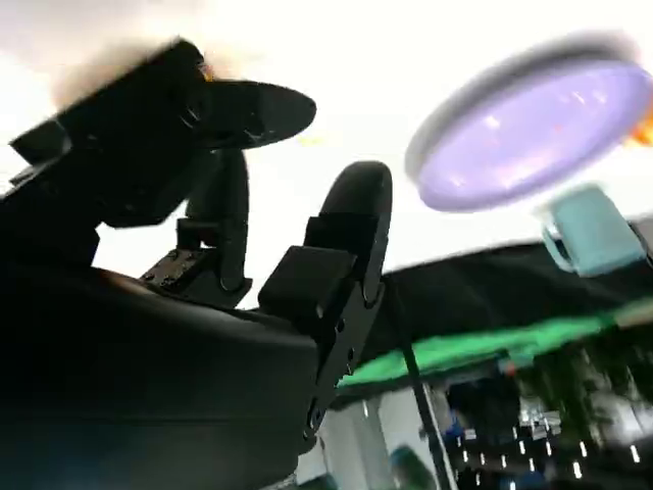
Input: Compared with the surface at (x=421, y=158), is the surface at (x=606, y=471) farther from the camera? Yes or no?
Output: yes
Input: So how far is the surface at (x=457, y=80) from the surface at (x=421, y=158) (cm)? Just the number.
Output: 9.0
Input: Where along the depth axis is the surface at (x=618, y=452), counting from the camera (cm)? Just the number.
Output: 377.5
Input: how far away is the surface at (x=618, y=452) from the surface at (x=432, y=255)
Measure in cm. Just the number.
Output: 453.3
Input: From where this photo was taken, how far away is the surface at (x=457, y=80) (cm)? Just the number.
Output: 27.6
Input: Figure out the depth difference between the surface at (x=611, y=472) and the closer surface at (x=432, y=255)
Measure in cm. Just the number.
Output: 316.2
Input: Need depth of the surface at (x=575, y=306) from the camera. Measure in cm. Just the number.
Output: 101.9
